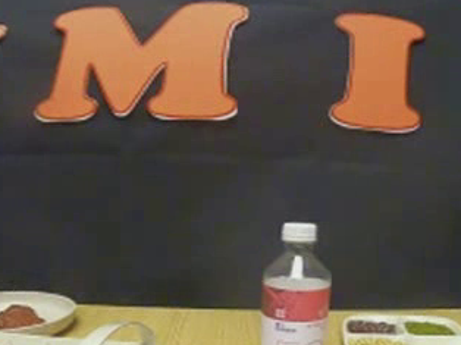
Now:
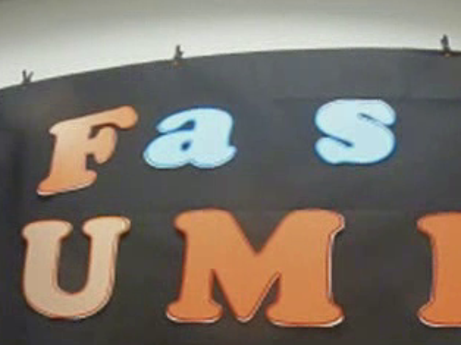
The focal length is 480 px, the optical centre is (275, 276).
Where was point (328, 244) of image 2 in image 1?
[226, 34]
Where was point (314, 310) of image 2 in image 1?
[205, 102]
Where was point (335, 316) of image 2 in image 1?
[228, 109]
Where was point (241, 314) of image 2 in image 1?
[119, 109]
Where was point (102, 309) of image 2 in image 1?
out of view
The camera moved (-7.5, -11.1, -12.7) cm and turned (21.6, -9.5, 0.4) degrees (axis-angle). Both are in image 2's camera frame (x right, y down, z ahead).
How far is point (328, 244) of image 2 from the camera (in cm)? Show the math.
Match in image 1: (226, 34)
Lens distortion: too large to triangulate
Estimated depth ~ 92.0 cm
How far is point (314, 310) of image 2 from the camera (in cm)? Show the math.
Match in image 1: (205, 102)
Lens distortion: too large to triangulate
Estimated depth ~ 89.2 cm
